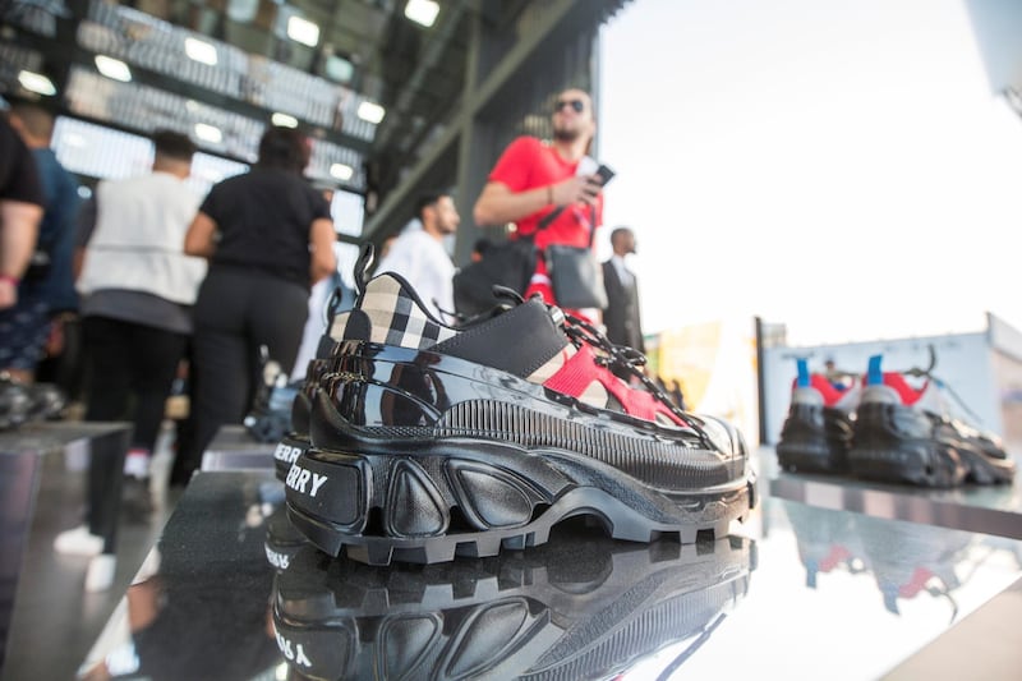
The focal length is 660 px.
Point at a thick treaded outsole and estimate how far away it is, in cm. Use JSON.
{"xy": [487, 507], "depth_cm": 35.6}
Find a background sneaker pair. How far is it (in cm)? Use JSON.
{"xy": [887, 432], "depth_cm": 84.7}
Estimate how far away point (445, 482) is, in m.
0.350
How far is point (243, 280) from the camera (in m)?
0.961
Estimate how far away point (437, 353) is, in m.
0.376
